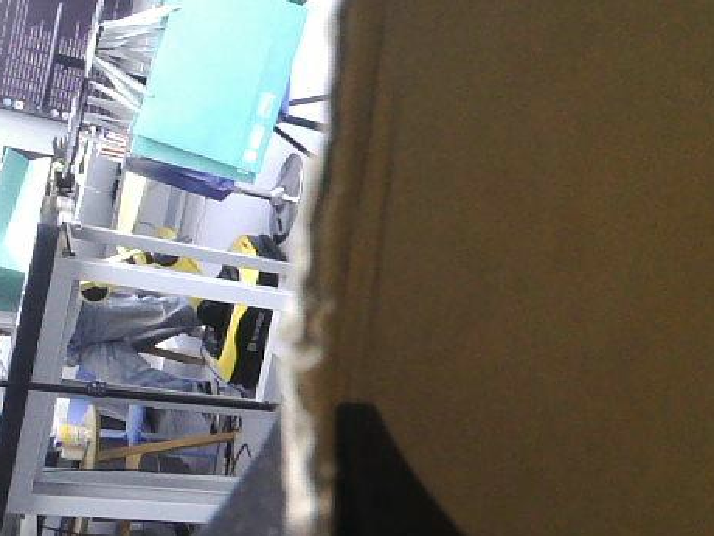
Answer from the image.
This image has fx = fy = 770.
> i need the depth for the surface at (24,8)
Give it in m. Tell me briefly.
Estimated at 5.3 metres.
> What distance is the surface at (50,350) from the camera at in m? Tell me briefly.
Its depth is about 2.3 metres.
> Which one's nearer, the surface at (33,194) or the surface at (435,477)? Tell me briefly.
The surface at (435,477), by the look of it.
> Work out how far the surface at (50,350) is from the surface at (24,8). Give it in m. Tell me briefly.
They're about 3.9 metres apart.
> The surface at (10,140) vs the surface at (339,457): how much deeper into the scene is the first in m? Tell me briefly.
Depth difference is 5.3 metres.
